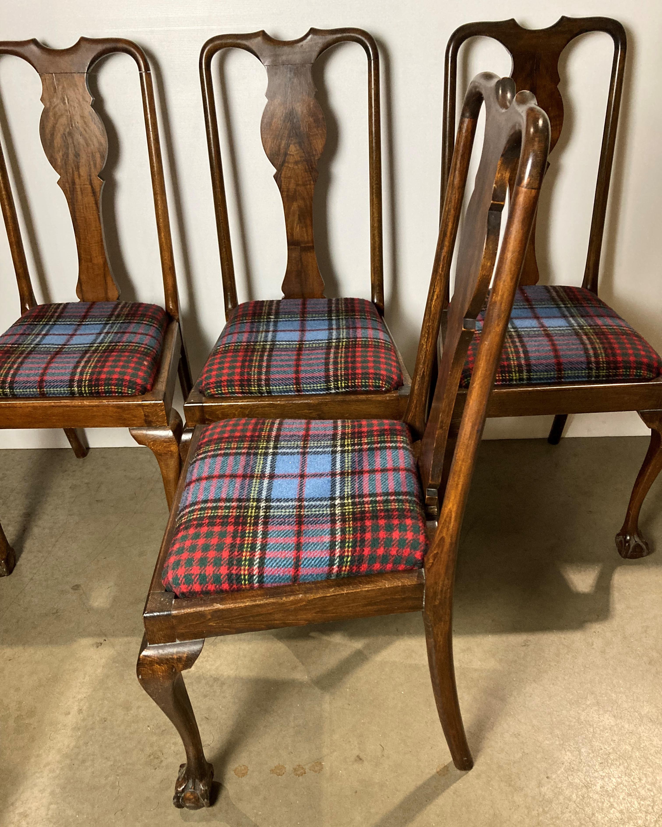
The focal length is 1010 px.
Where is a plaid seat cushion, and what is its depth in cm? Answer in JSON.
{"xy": [296, 506], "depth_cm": 159.4}
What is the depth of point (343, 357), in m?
2.017
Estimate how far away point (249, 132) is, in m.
2.262
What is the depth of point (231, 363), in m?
2.020
